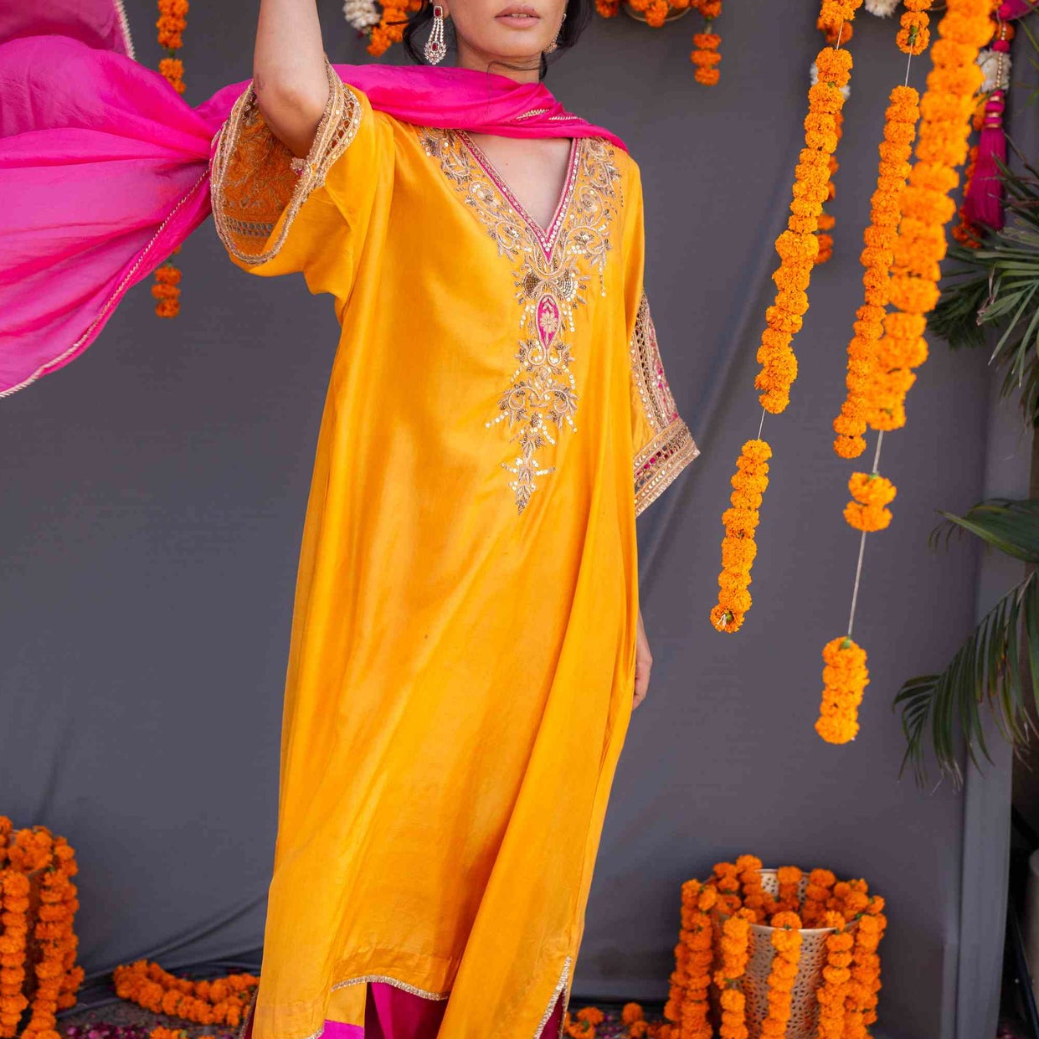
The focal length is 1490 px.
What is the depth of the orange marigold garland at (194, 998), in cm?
282.4
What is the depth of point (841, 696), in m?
1.604
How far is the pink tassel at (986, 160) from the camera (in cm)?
251.4
